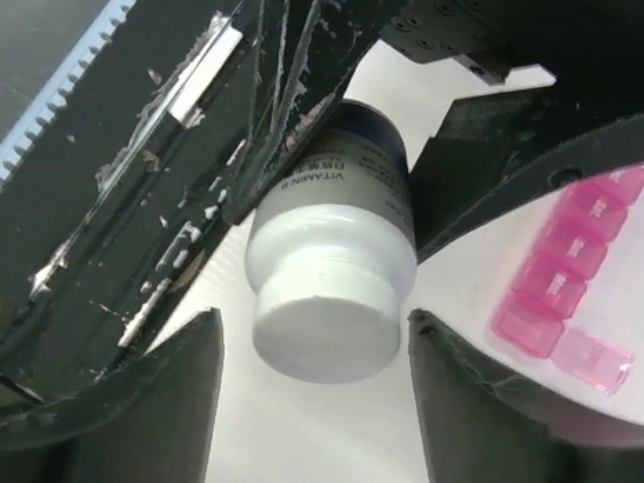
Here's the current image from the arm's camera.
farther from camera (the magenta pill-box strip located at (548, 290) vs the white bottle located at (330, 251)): the magenta pill-box strip
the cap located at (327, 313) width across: 0.036 meters
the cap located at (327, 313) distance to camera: 0.133 meters
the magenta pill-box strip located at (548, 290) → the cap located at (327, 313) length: 0.238 meters
